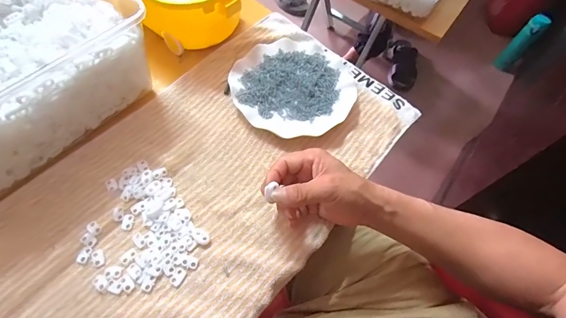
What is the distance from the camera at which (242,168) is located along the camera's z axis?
1.450 feet

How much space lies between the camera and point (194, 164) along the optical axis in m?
0.441

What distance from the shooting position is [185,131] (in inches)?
18.15

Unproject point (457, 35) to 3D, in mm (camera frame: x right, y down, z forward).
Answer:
(765, -541, 1419)

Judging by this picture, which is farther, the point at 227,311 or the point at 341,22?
the point at 341,22

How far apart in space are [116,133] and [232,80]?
0.181 m

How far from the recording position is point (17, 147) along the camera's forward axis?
37.2cm

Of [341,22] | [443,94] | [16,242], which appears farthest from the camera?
[443,94]

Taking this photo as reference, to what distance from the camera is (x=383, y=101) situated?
51.5 cm

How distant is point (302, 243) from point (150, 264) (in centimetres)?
17.9

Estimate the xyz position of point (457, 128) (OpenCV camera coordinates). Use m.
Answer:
(0.828, -0.146, 1.537)

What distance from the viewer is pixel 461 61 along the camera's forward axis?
142.7 centimetres

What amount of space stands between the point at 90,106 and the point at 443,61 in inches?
57.63

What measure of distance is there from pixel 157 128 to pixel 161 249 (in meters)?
0.172

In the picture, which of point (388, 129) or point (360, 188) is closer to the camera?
point (360, 188)

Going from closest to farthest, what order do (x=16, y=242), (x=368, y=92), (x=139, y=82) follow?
(x=16, y=242) < (x=139, y=82) < (x=368, y=92)

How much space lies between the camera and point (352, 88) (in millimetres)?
501

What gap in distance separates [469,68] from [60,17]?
1.516 metres

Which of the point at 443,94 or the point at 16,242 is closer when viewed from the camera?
the point at 16,242

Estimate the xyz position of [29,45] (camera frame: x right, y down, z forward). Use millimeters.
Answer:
(-290, -130, 370)

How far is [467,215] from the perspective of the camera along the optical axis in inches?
14.52

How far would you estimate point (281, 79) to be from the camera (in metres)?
0.504

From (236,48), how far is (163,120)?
18.3 cm
